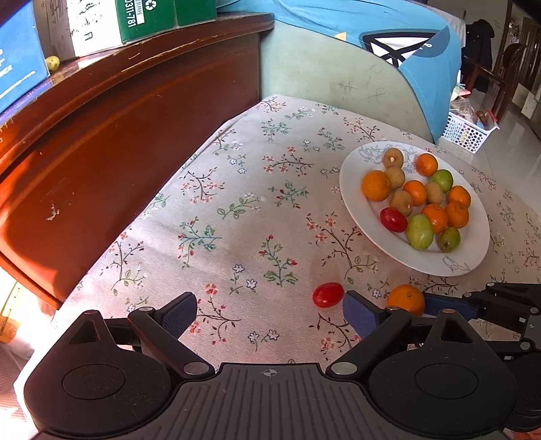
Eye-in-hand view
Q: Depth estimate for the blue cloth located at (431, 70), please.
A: 25.0 centimetres
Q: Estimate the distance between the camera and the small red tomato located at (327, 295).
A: 19.1 centimetres
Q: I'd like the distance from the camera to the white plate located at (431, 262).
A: 20.7 centimetres
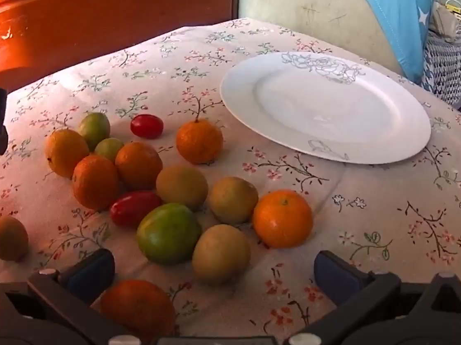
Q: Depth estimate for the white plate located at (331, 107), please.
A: 26.7 centimetres
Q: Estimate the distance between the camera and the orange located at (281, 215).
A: 15.2 centimetres
